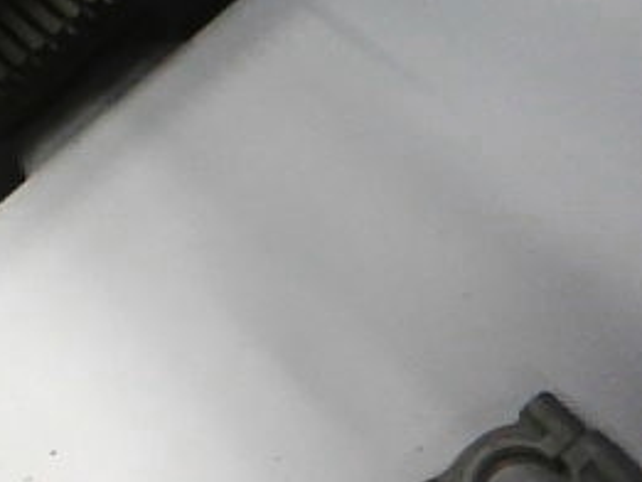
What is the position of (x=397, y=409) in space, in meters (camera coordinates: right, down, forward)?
(0.023, 0.051, 0.369)

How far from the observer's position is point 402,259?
39.9 centimetres

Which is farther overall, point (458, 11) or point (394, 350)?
point (458, 11)

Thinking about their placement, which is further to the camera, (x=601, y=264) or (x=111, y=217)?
(x=111, y=217)

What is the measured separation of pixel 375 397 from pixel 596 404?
0.217 feet

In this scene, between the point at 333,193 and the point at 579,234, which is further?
the point at 333,193

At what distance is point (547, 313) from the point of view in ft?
1.22

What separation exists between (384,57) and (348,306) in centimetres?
10.4

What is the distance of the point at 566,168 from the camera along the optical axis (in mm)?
399

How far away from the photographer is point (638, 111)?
0.40 metres

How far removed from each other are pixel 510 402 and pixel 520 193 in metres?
0.07

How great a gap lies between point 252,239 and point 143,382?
0.06 metres

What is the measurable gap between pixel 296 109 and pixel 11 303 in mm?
128

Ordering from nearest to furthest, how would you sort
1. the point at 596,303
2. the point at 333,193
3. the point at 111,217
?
the point at 596,303, the point at 333,193, the point at 111,217

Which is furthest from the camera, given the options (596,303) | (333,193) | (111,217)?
(111,217)

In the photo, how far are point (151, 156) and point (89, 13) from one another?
6.0 centimetres

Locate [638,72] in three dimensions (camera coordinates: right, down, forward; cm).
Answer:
(10.2, -5.4, 41.0)

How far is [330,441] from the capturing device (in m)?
0.37

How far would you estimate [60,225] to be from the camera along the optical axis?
45.9 centimetres

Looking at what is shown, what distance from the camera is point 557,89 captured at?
417 millimetres

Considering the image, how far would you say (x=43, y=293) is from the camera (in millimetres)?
442

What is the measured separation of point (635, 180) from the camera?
38.7cm

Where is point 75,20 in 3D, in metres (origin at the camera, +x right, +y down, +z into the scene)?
(-0.094, -0.084, 0.467)
